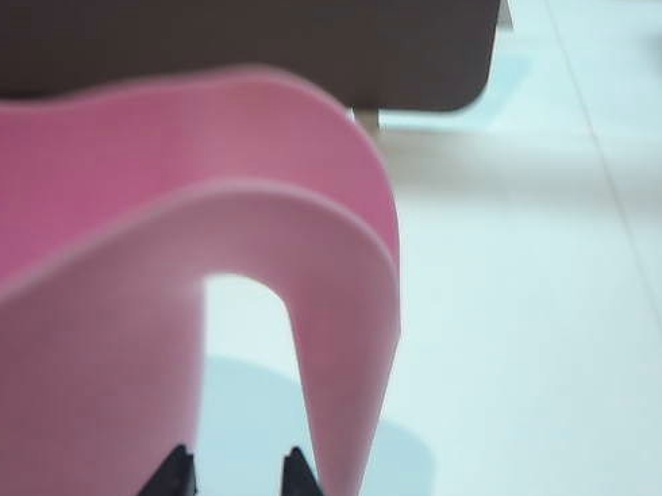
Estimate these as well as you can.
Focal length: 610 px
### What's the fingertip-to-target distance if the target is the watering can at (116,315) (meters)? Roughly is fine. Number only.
0.05

